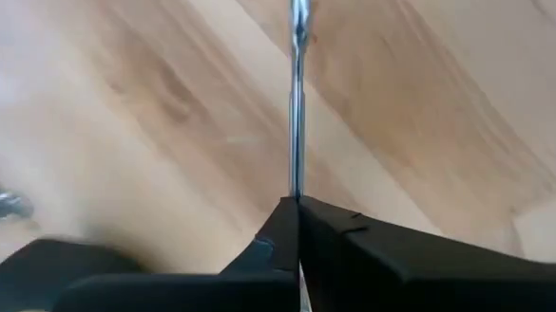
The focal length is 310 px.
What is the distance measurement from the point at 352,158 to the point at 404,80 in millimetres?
39

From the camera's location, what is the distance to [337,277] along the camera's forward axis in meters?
0.068

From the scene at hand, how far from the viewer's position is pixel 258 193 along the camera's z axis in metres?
0.158

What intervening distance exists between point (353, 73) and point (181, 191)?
0.363 feet

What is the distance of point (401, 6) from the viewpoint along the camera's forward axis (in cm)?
11.2

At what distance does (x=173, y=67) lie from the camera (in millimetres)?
148

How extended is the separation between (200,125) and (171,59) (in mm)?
34

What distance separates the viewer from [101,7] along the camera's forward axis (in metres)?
0.148

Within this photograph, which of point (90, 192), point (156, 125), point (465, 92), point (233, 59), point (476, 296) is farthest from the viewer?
point (90, 192)

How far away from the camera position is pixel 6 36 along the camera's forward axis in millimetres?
171

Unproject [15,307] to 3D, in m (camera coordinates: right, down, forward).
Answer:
(-0.132, 0.076, 0.151)

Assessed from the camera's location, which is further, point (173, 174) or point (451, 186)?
point (173, 174)

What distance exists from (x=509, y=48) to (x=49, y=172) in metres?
0.253

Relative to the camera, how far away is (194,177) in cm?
16.6

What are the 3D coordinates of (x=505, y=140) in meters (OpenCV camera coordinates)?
(0.087, -0.006, 0.117)

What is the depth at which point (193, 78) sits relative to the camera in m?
0.146

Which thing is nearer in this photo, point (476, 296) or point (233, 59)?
point (476, 296)

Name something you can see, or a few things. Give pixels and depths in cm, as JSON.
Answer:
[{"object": "thin silver wrench", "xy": [297, 80], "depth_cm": 13.0}]
